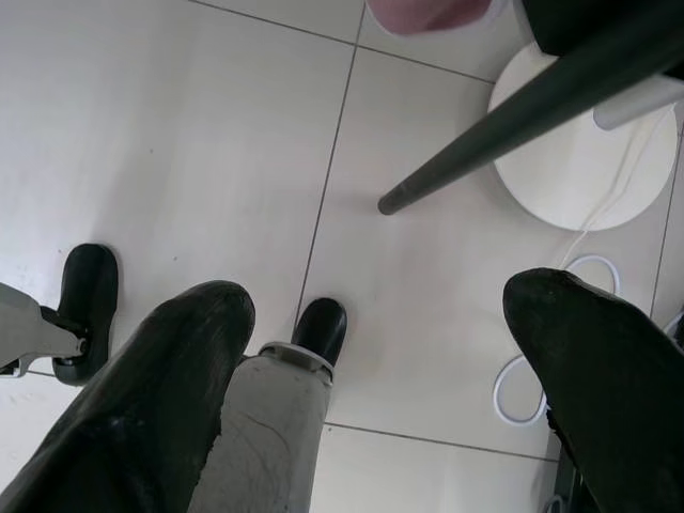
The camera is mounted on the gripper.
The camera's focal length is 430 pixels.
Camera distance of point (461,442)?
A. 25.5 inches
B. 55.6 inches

A

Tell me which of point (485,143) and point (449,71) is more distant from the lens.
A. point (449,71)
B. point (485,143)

A

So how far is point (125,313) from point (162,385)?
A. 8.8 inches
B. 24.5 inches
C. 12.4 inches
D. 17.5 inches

B

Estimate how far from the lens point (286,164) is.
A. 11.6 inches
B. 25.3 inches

B

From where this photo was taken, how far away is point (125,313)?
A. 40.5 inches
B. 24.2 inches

B

